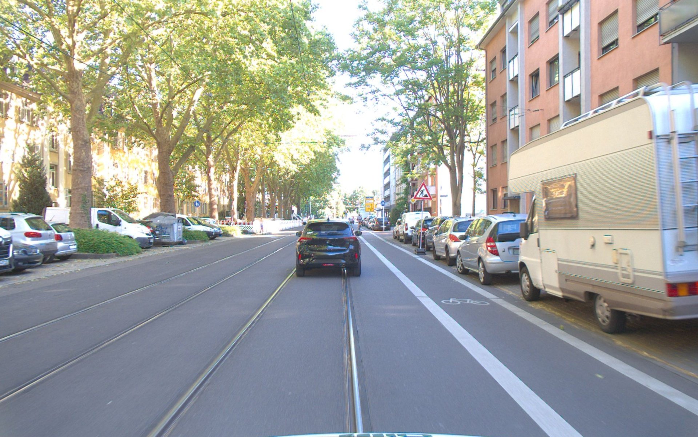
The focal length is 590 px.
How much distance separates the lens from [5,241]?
48.2ft

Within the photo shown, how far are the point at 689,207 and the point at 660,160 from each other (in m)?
0.60

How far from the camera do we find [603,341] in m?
7.61

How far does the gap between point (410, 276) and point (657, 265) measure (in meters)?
8.90

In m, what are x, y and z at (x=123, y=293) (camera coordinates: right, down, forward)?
(-4.80, 1.55, 12.17)

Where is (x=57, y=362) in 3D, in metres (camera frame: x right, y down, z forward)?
(-3.24, 1.53, 6.40)

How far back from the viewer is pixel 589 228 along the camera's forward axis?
831 cm

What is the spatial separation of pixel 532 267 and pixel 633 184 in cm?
422

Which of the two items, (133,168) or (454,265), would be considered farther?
(133,168)

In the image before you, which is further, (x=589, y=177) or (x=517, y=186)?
(x=517, y=186)

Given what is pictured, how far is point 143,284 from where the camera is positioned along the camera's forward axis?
13640 millimetres

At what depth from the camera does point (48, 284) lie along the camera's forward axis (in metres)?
14.5

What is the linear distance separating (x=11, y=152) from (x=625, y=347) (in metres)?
42.9

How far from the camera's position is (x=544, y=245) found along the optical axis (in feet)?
33.2

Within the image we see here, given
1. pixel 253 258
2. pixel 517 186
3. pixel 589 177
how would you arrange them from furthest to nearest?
pixel 253 258 > pixel 517 186 > pixel 589 177

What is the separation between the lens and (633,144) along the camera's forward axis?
705cm

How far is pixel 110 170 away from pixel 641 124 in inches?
2209

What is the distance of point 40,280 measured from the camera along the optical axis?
50.9ft

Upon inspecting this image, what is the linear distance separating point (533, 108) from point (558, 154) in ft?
81.3

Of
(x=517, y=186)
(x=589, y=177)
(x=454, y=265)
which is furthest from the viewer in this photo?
(x=454, y=265)

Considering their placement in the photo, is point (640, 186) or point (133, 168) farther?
point (133, 168)

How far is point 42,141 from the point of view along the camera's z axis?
146 ft

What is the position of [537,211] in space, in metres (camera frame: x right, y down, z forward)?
(3.34, -0.05, 10.73)
